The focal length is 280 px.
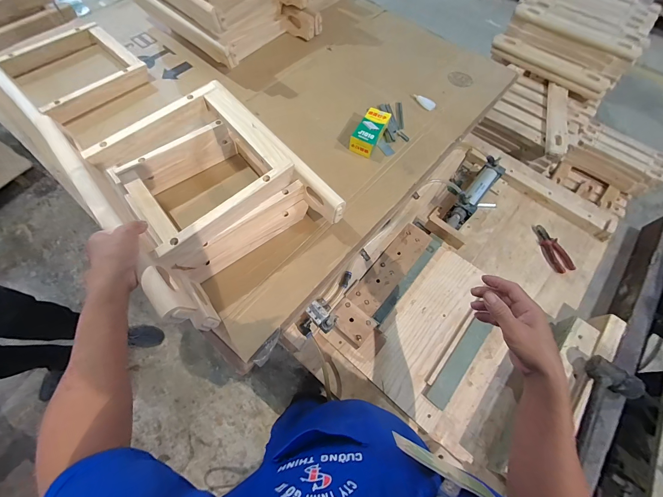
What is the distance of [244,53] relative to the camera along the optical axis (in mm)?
909

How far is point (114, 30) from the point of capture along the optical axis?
3.032 ft

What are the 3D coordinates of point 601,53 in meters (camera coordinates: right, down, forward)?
(1.059, -0.765, 1.104)

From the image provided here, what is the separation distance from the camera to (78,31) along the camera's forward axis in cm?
86.1

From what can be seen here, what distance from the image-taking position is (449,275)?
2.576 feet

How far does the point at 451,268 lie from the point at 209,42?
36.45 inches

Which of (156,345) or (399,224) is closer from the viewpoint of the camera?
(399,224)

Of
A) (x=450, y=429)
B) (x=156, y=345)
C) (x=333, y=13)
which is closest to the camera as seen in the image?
(x=450, y=429)

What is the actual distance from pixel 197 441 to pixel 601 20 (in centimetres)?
245.1

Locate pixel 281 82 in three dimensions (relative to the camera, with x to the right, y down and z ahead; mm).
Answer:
(-155, -510, 866)

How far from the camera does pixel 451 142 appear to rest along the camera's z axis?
2.640ft

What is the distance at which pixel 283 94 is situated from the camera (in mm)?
854

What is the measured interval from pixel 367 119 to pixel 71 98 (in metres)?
0.79

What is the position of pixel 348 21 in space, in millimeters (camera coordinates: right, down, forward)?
(62, -815, 1007)

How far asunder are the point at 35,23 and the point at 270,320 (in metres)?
1.69

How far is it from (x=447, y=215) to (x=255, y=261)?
0.60 metres

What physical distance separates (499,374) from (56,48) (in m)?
1.54

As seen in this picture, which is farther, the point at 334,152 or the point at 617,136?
the point at 617,136

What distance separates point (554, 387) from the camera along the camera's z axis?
15.17 inches

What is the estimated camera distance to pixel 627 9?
3.764 ft

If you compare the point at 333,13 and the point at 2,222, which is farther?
the point at 2,222

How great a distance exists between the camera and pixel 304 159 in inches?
30.40

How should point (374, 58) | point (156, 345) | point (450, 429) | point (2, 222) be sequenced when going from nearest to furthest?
1. point (450, 429)
2. point (374, 58)
3. point (156, 345)
4. point (2, 222)
